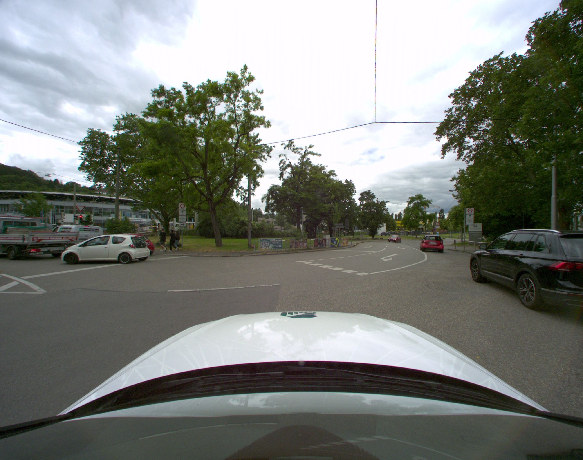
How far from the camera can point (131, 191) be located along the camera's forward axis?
96.0ft

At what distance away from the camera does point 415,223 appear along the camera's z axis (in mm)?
60975

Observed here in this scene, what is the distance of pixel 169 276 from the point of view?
755 cm

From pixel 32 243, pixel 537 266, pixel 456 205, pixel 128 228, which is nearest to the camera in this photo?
pixel 537 266

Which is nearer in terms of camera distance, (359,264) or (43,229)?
(359,264)

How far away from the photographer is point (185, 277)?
24.2 ft

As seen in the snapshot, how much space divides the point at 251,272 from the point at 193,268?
2889mm

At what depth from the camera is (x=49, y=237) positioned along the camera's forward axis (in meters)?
11.9

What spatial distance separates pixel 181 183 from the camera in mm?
21551

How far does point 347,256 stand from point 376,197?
155ft

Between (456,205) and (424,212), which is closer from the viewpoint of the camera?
(456,205)

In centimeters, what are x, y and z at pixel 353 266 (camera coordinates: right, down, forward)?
(249, 164, 948)

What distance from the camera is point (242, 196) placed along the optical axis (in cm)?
2394

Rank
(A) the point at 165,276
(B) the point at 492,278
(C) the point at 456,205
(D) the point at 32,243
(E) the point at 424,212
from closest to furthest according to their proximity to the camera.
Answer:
(B) the point at 492,278, (A) the point at 165,276, (D) the point at 32,243, (C) the point at 456,205, (E) the point at 424,212

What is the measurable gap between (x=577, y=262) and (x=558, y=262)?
7.8 inches

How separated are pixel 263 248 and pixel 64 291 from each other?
12.0 metres

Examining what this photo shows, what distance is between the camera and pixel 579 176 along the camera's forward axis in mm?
11591

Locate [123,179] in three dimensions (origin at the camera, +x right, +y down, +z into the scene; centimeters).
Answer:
(-2459, -699, 3116)

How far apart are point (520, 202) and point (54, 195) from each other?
121m

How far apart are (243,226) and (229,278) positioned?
1222 inches

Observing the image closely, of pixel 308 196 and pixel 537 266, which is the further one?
pixel 308 196

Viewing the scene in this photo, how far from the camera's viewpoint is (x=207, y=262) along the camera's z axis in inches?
446

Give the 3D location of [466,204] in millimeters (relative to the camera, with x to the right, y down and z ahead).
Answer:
(18747, -2627, 23988)
